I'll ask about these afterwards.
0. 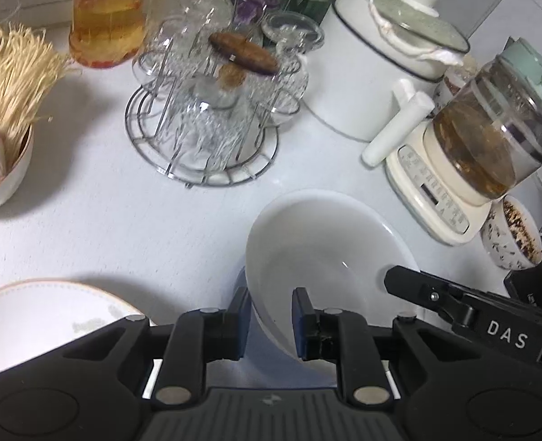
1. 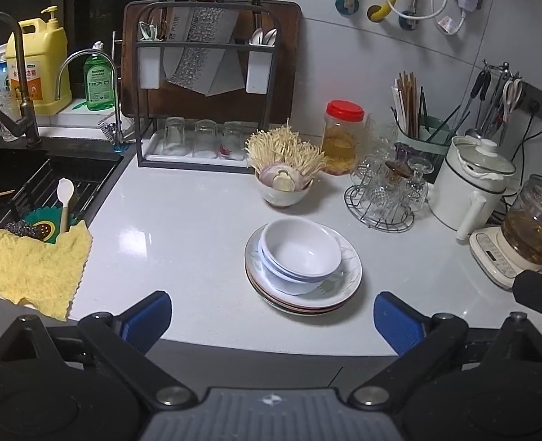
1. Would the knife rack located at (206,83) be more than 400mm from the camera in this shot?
yes
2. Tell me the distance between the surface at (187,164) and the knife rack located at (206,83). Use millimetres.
194
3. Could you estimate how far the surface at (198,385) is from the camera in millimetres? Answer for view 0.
65
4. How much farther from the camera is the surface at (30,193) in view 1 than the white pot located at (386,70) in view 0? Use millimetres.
352
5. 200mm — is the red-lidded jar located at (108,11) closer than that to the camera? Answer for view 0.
no
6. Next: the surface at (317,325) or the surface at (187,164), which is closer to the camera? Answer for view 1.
surface at (317,325)
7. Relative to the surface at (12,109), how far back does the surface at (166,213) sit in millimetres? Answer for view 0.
104
